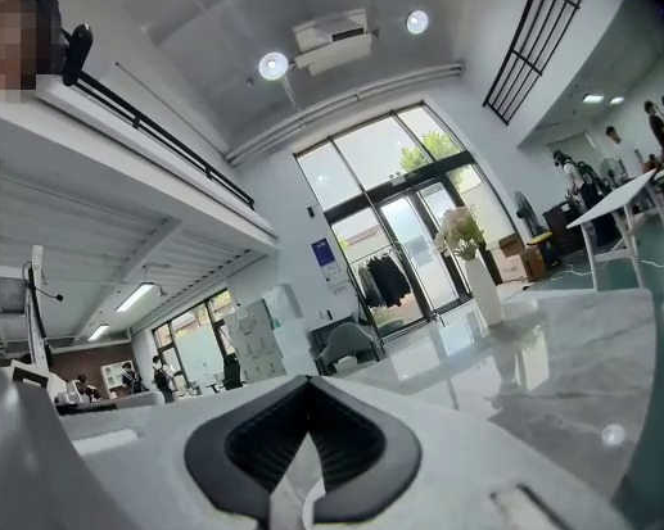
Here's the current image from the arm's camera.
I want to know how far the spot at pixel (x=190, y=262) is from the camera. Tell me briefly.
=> The range from the camera to the spot at pixel (x=190, y=262) is 296cm.
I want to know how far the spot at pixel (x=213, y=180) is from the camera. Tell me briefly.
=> The range from the camera to the spot at pixel (x=213, y=180) is 269cm.
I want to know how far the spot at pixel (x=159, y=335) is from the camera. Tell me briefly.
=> The range from the camera to the spot at pixel (x=159, y=335) is 409cm.
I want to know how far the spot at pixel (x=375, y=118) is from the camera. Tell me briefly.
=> The range from the camera to the spot at pixel (x=375, y=118) is 399cm.
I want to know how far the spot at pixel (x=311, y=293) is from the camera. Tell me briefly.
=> The range from the camera to the spot at pixel (x=311, y=293) is 335cm.
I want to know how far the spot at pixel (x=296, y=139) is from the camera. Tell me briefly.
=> The range from the camera to the spot at pixel (x=296, y=139) is 392cm.
